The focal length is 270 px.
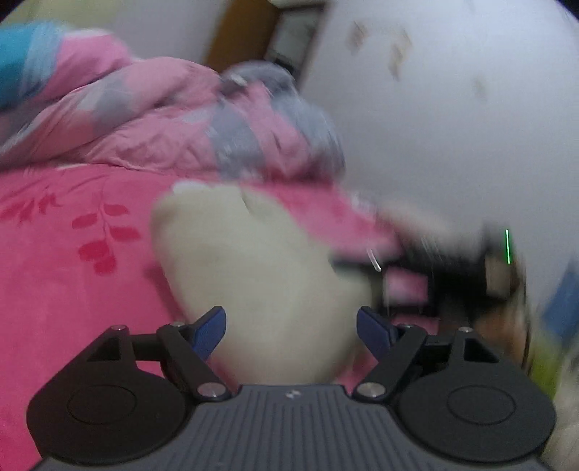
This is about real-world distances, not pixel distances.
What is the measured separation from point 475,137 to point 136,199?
1.70 meters

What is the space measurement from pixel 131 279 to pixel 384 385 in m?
0.28

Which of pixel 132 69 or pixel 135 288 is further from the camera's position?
pixel 132 69

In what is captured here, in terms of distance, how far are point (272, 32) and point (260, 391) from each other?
332.0cm

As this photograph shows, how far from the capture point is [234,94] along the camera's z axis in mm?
853

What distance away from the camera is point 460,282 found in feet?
0.65

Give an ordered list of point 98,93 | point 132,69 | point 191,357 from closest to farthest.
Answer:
point 191,357
point 98,93
point 132,69

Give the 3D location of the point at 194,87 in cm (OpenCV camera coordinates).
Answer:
(-33.3, -55.4, 77.0)

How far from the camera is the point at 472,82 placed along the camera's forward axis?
1.16 m

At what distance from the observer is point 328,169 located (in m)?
0.94

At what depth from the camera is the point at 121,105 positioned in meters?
0.51

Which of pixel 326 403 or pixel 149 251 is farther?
pixel 149 251

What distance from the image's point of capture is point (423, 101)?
1.42 m

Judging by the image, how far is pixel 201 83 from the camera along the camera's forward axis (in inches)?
31.01

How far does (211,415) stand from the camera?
50mm

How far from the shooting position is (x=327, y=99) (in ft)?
6.30

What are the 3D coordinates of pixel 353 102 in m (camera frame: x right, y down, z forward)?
(0.467, -1.084, 1.771)

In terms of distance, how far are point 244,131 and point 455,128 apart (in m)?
1.35

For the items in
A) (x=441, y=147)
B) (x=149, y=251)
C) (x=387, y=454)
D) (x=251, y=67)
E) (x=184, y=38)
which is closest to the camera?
(x=387, y=454)

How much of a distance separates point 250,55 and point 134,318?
2.98 metres

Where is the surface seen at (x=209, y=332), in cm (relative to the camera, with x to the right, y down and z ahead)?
(-3.8, 3.9, 11.8)

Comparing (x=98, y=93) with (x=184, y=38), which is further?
(x=184, y=38)

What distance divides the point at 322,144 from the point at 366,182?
3.383 ft
